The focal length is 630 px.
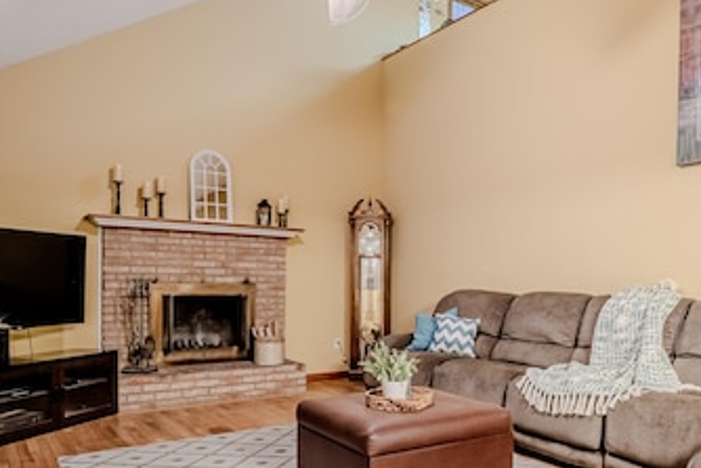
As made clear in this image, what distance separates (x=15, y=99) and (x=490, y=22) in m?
3.67

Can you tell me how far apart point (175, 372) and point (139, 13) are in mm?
2758

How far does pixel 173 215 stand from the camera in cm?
570

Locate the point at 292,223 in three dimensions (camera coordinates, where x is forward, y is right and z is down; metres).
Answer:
(6.18, -0.50, -0.08)

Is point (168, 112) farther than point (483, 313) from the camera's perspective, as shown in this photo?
Yes

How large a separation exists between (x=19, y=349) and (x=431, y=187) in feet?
11.5

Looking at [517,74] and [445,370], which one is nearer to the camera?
[445,370]

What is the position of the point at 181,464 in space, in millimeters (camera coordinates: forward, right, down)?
(3520, -884, 1252)

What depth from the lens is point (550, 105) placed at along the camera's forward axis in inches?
185

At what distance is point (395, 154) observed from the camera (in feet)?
21.6

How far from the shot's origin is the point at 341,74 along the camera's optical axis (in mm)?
6583

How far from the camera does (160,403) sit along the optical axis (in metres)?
5.04

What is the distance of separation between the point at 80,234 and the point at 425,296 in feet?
9.47

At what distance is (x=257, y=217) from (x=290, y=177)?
1.68 feet

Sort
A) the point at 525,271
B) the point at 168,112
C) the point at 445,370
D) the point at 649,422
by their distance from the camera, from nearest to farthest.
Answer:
1. the point at 649,422
2. the point at 445,370
3. the point at 525,271
4. the point at 168,112

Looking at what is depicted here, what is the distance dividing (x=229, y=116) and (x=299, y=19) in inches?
47.0

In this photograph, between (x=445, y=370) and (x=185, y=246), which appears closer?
(x=445, y=370)

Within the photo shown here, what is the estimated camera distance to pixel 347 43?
21.7 ft

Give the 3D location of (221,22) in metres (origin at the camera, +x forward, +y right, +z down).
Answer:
(6.01, -1.06, -1.82)

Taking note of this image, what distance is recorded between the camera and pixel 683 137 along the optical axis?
3621 millimetres

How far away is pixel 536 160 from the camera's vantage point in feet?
15.8

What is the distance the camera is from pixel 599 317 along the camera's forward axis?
141 inches

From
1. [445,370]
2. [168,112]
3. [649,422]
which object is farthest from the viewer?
[168,112]
